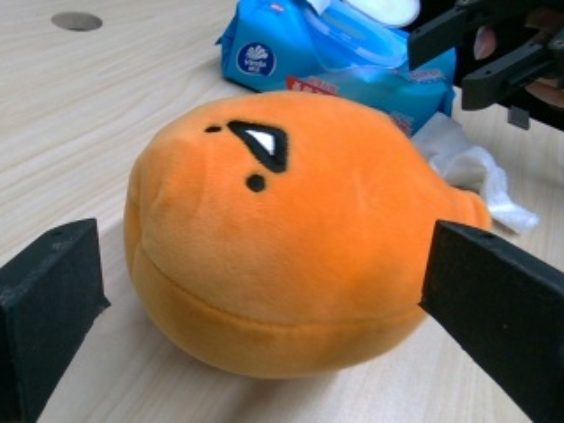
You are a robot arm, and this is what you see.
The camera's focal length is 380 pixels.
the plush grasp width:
0.11m
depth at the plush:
0.11m
